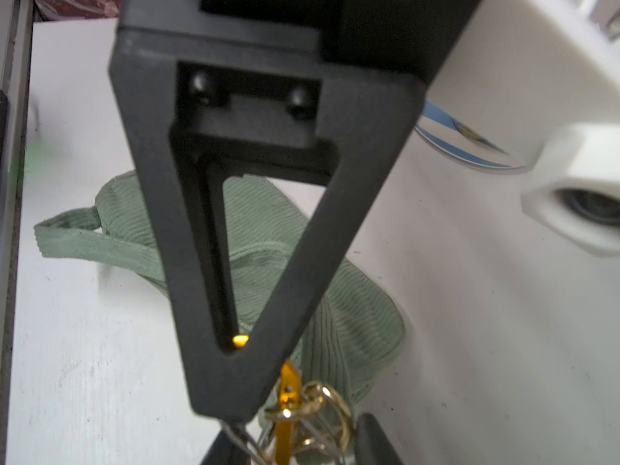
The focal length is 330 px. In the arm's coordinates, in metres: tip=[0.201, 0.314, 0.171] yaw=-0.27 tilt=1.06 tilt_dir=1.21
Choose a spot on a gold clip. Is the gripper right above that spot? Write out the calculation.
Gold clip: pixel (282, 456)
Going straight down, the gripper lands at: (266, 458)
Error right in the image ~ -0.007 m, ignoring height (the point only appears right of the landing spot because of the viewpoint)
Error up in the image ~ -0.006 m
Image right, in the arm's axes = (cos(yaw), sin(yaw)) = (cos(-0.27), sin(-0.27)) = (0.964, -0.267)
Image up, in the arm's axes = (-sin(yaw), cos(yaw)) = (0.267, 0.964)
Move = error right * image right + error up * image up = -0.007 * (0.964, -0.267) + (-0.006) * (0.267, 0.964) = (-0.008, -0.004) m
New position = tip + move = (0.201, 0.314) + (-0.008, -0.004) = (0.193, 0.310) m
Distance to move = sqrt((-0.008)**2 + (-0.004)**2) = 0.009 m
Lined up (within 0.02 m)? 0.009 < 0.02, so yes
